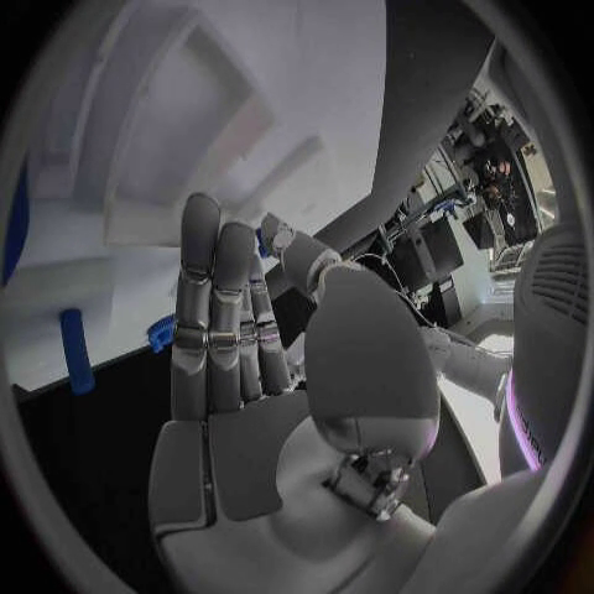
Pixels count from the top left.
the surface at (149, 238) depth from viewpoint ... 75 millimeters
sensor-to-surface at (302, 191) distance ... 125 millimeters
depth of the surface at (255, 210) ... 115 millimeters
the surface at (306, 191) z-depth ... 127 millimeters
